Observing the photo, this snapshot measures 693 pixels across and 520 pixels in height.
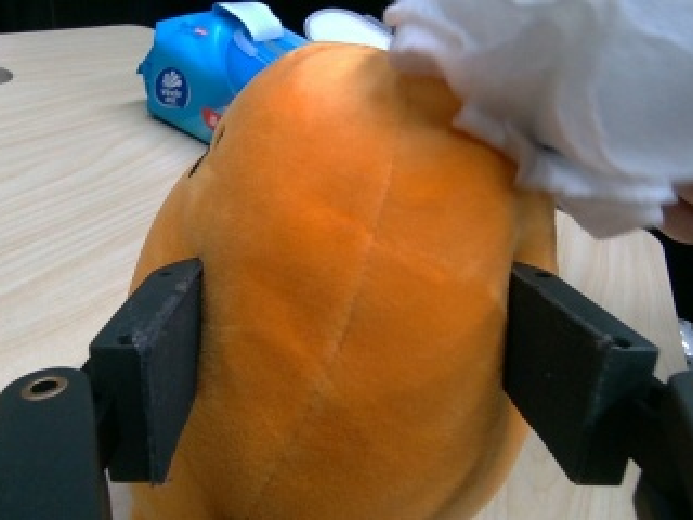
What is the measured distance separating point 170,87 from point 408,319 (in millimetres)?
312

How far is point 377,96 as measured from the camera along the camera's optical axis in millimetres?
84

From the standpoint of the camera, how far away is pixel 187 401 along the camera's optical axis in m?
0.079

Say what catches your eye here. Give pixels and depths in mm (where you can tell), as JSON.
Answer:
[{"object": "orange plush toy", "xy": [345, 315], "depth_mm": 76}, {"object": "white wipe", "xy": [583, 87]}]

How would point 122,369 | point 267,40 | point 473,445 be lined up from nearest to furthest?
1. point 122,369
2. point 473,445
3. point 267,40

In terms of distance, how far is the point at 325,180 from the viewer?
0.264 feet

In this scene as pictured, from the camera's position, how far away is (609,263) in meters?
0.356

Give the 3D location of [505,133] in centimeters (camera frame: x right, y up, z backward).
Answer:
(2.7, 2.2, -8.4)

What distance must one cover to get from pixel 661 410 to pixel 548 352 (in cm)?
1.7

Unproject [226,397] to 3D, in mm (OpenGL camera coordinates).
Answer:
(-21, -24, -79)

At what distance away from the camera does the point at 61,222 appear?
0.230 metres

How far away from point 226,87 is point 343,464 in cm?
28.3

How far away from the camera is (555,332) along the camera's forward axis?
7.8 centimetres

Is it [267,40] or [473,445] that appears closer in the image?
[473,445]

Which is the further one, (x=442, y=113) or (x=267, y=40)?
(x=267, y=40)

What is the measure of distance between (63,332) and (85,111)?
22.2 centimetres

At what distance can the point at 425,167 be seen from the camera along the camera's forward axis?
0.267 ft

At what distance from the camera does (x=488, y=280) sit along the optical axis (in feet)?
0.278
